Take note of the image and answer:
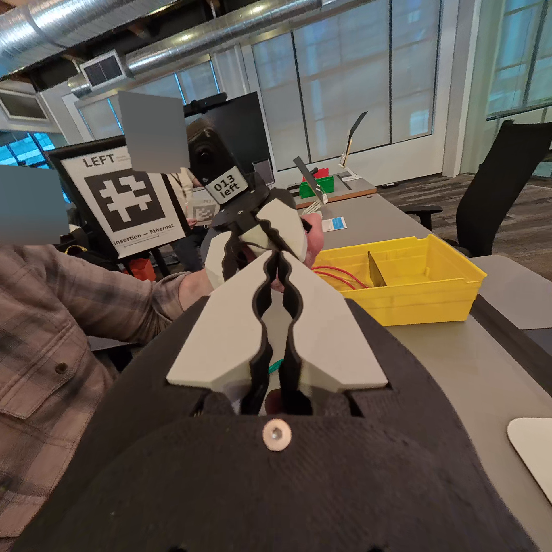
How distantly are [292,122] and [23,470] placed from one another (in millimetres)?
5322

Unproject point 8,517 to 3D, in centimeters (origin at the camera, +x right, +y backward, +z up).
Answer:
(-25.1, -21.7, -22.6)

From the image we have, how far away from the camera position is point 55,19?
242.0 centimetres

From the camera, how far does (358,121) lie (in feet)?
6.68

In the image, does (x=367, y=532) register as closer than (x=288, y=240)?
Yes

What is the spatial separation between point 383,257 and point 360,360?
57.8cm

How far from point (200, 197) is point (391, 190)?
154.38 inches

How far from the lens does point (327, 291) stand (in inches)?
3.89

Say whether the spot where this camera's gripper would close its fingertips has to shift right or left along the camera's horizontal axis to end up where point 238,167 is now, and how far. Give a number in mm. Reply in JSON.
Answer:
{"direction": "left", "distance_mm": 40}

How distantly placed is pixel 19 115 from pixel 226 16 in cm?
378.2

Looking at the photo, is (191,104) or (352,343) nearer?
(352,343)

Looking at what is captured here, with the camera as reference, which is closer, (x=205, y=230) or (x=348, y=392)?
(x=348, y=392)

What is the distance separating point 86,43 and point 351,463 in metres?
5.97

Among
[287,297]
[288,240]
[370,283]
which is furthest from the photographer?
[370,283]

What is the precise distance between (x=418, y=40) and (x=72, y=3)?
15.423ft

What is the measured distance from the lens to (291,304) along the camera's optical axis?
10.2cm

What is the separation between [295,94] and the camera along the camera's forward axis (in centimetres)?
426.0

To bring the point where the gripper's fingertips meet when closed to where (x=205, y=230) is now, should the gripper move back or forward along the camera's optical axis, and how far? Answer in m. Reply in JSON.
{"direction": "forward", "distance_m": 1.687}

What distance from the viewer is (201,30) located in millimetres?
3381

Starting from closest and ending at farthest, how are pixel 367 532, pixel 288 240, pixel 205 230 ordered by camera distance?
1. pixel 367 532
2. pixel 288 240
3. pixel 205 230

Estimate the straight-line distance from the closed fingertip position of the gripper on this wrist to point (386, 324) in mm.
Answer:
392

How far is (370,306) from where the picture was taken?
0.44 metres

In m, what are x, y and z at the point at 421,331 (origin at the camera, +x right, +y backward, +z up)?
(0.272, -0.435, -0.104)

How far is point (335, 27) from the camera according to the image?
3769 millimetres

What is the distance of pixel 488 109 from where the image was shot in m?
3.85

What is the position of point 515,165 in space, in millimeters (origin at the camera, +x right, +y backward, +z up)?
(856, -830, 397)

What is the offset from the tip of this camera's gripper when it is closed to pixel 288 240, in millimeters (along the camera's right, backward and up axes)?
(8, -15, 11)
